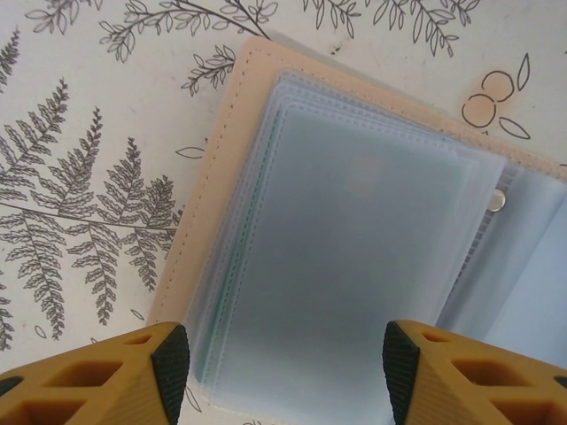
Q: Given the gripper's current pointing direction, how far ahead of the fingertips is the holder @ 354,249? Tell me briefly.
A: Estimated 0.016m.
Q: In the wrist camera image, does the gripper need to move up or down to point straight at the holder @ 354,249? Tell me briefly.
A: Move the hand up.
Q: How far must the arm move sideways so the gripper is aligned with the holder @ 354,249? Tell me briefly.
A: For the holder @ 354,249: 0.020m right.
